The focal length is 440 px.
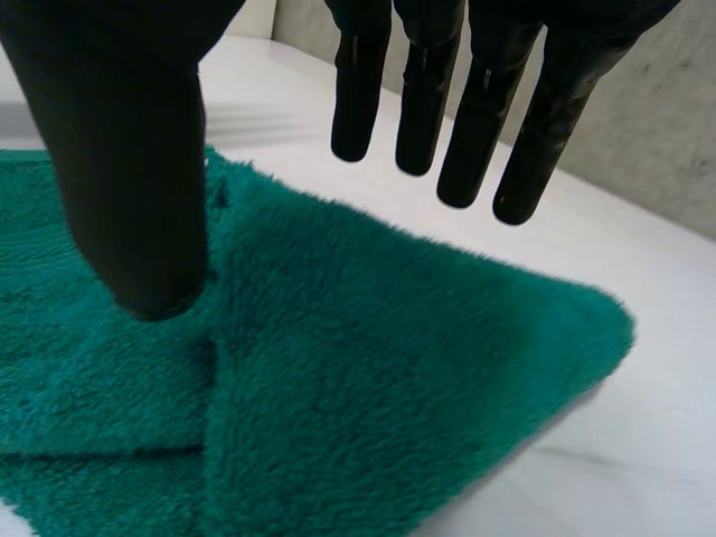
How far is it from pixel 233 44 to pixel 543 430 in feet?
2.56

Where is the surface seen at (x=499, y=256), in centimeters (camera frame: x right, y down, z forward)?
(10.9, -0.6, 33.2)

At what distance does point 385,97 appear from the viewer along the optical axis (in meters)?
0.71

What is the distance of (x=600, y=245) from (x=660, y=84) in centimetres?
28.0

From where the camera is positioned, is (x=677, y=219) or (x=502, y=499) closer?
(x=502, y=499)

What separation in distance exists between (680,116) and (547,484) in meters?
0.55

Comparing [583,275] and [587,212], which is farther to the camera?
[587,212]

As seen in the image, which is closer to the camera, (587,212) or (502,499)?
(502,499)

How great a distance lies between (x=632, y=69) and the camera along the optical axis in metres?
0.55

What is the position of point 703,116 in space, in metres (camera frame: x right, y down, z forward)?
(0.416, -0.176, 0.520)

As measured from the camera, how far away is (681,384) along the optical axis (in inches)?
10.20

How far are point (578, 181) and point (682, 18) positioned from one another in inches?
8.28

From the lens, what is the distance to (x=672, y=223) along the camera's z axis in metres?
0.56

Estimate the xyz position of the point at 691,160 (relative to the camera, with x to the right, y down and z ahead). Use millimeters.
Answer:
(417, -129, 538)

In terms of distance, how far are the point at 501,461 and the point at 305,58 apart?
31.25 inches

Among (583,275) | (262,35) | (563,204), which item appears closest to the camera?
(583,275)

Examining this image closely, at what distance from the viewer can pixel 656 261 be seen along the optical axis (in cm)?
42.2

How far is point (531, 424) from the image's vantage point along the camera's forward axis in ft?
0.63

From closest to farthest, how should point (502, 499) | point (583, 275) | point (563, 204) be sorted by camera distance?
point (502, 499) < point (583, 275) < point (563, 204)

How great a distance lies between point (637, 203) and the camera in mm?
589

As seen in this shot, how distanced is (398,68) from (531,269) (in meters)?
0.55

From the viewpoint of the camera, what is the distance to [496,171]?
20.54 inches

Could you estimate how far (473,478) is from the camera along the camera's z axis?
167 millimetres
